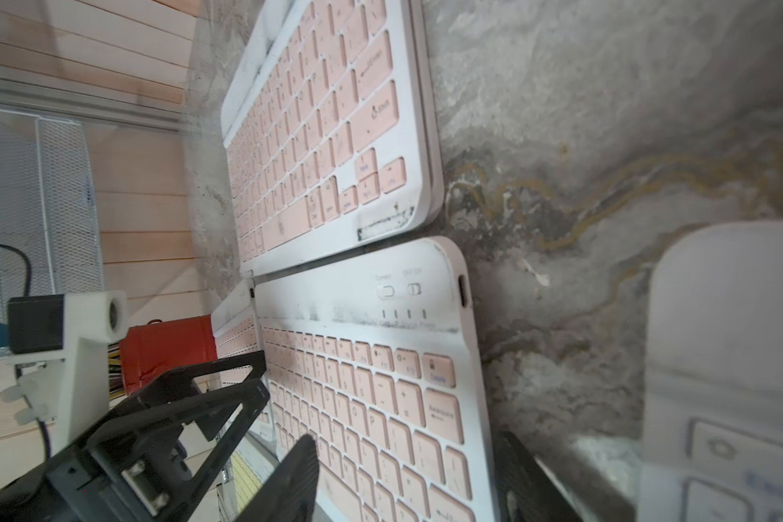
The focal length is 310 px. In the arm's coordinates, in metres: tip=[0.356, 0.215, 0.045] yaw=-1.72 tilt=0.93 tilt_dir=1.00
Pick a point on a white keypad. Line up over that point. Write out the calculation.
White keypad: at (760, 465)
Where the gripper would land: (447, 431)
Gap right in the image: about 0.067 m
Gap up in the image: about 0.022 m (as if seen from straight overhead; perspective puts the point's pixel below the landing spot)
Image right, in the arm's axes = (cos(yaw), sin(yaw)) = (cos(-1.72), sin(-1.72)) = (-0.149, -0.989)
Image up, in the arm's axes = (-sin(yaw), cos(yaw)) = (0.989, -0.149)
Move = gap right * image right + gap up * image up = 0.067 * (-0.149, -0.989) + 0.022 * (0.989, -0.149) = (0.012, -0.070) m
Goal = tip + move = (0.356, 0.215) + (0.012, -0.070) = (0.368, 0.145) m
Distance to move = sqrt(0.012^2 + (-0.070)^2) = 0.071 m
Lined up before the move (within 0.02 m)? 0.071 >= 0.02, so no
